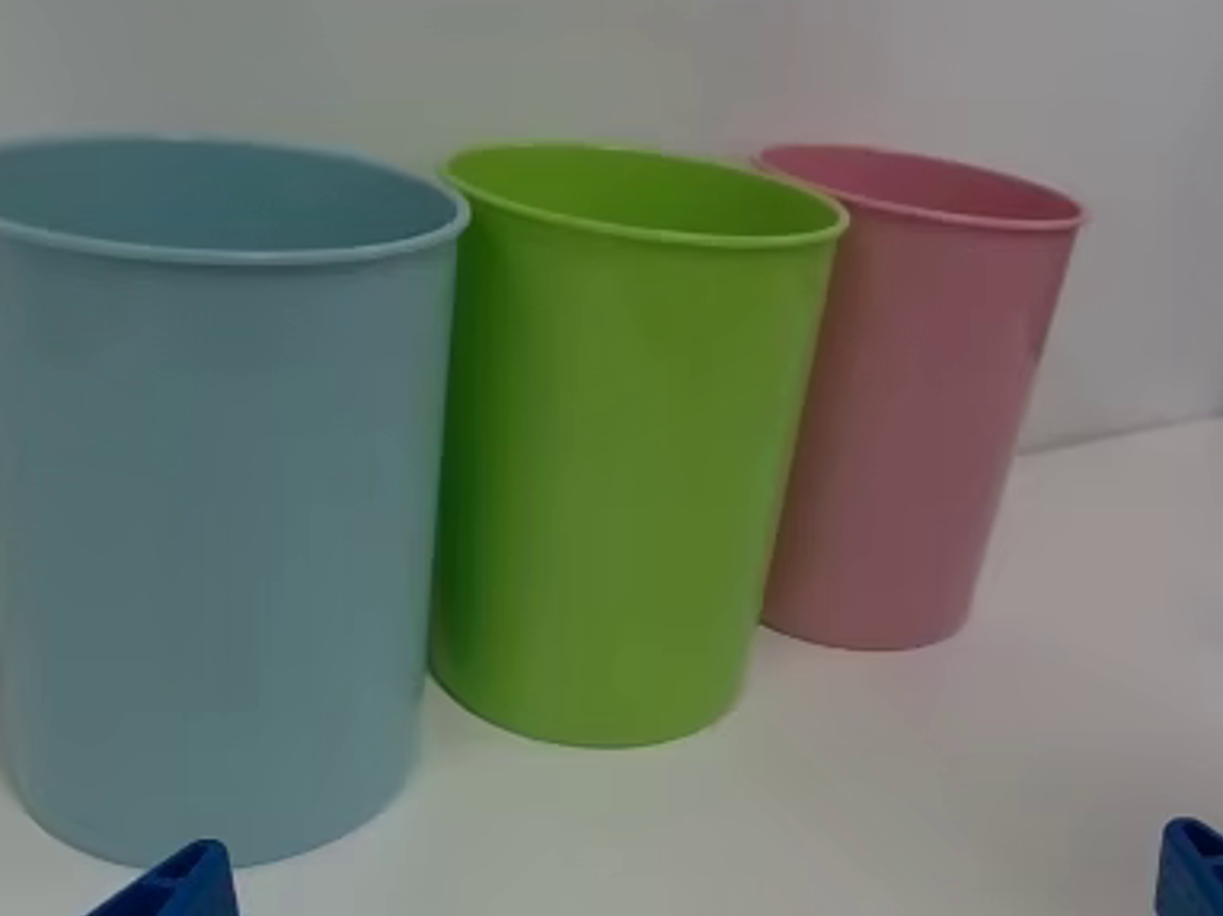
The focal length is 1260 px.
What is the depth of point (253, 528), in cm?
39.0
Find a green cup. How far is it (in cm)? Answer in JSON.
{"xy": [614, 445], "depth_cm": 47.5}
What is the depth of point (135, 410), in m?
0.36
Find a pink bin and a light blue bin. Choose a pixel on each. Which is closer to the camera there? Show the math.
Pink bin: at (905, 400), depth ~ 58.5 cm
Light blue bin: at (186, 496), depth ~ 37.9 cm
Depths: 37.9 < 58.5
Closer to the camera: light blue bin
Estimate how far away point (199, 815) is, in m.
0.42
